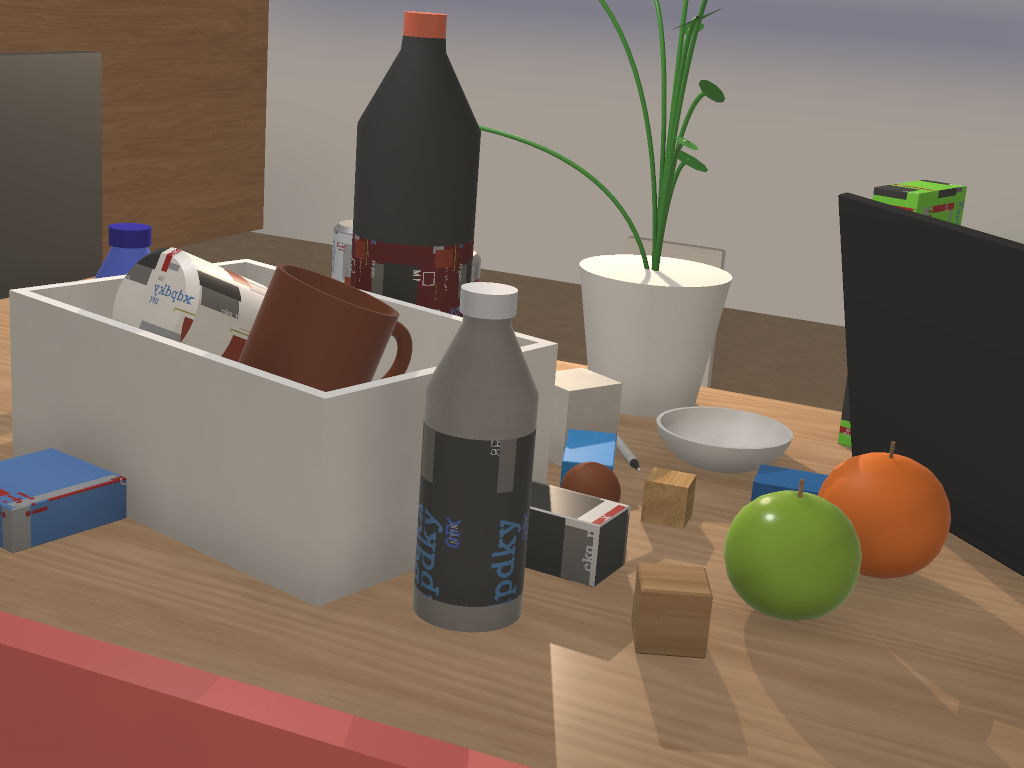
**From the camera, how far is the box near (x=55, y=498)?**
Around 84.5 centimetres.

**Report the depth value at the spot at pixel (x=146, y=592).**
Around 79.3 centimetres.

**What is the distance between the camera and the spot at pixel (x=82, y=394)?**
Around 90.4 centimetres.

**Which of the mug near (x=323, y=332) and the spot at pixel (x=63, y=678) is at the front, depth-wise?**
The spot at pixel (x=63, y=678).

